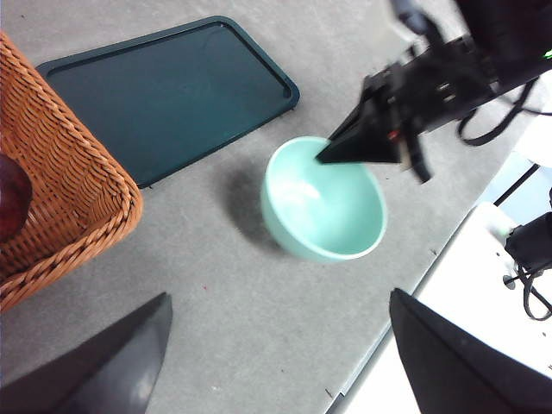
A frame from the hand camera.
1. Is the basket at 78,198 to the right of the bowl at 323,202 or to the left of it, in the image?
left
2. Is the bowl at 323,202 more than 50 mm wide from edge to edge? (yes/no)
yes
